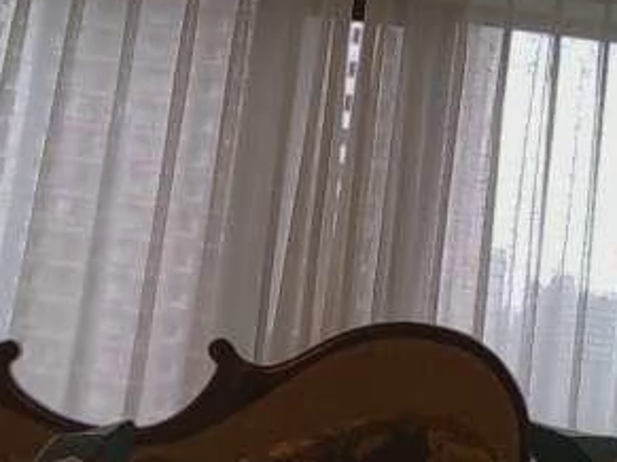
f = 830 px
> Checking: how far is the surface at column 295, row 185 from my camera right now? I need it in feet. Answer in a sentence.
It's 9.3 feet away.
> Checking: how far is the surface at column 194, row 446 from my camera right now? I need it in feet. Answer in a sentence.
It's 6.8 feet away.
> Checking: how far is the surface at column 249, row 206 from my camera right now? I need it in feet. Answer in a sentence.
It's 9.2 feet away.
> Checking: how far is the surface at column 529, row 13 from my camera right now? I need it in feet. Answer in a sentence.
It's 9.7 feet away.
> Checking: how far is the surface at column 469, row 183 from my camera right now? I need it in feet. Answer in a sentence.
It's 9.4 feet away.
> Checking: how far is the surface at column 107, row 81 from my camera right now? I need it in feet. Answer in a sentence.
It's 9.4 feet away.
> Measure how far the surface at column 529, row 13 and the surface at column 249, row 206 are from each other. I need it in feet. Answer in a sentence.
My estimate is 3.9 feet.
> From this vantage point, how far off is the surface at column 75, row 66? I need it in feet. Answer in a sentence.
The camera is 9.4 feet from the surface at column 75, row 66.
